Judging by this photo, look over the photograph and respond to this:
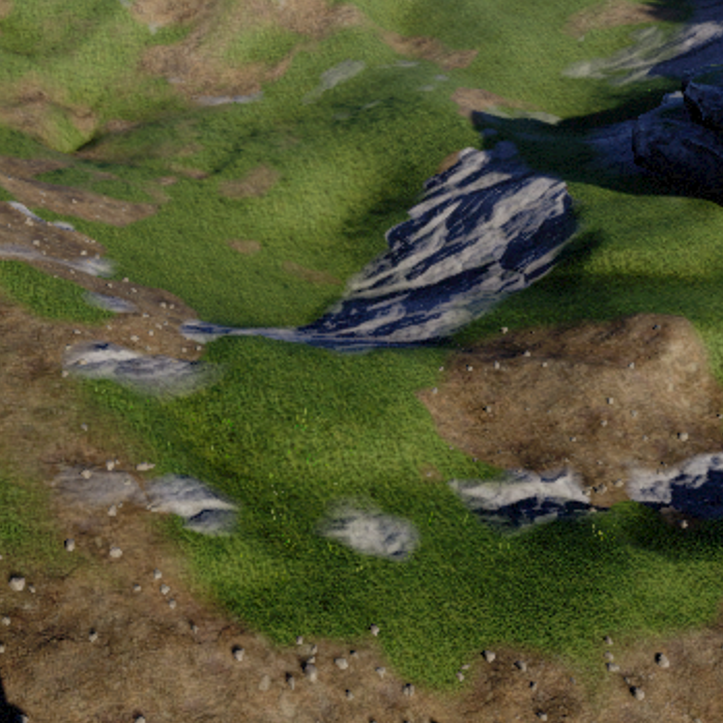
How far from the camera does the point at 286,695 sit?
13958mm

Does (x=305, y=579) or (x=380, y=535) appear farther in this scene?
(x=380, y=535)

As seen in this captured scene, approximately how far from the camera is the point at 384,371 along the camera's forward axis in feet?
81.0

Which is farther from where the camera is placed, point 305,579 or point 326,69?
point 326,69

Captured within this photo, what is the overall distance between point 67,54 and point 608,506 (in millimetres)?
46644

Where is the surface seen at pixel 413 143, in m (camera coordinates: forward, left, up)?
(44.34, -2.81, 13.61)

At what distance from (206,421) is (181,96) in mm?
34978

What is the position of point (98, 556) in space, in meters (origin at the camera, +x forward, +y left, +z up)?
(14.89, 6.38, -4.72)

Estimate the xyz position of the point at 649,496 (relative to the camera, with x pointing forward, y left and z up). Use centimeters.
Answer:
(2250, -876, -434)

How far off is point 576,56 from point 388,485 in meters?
46.1

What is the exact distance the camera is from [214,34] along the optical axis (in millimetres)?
51173

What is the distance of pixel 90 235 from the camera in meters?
30.5

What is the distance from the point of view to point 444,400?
24605 millimetres

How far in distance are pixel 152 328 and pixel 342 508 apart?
10.4 m

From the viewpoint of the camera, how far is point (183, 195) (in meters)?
37.9

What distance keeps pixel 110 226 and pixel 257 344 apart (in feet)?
42.1

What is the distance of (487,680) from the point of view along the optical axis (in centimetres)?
1594

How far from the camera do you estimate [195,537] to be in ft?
53.7

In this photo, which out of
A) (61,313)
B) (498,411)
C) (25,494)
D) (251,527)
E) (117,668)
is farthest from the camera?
(498,411)

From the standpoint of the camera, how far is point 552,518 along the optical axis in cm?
2078

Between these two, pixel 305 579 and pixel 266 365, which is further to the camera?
pixel 266 365

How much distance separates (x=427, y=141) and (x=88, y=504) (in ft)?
114

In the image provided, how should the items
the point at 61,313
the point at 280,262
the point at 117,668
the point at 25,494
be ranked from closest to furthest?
the point at 117,668 < the point at 25,494 < the point at 61,313 < the point at 280,262
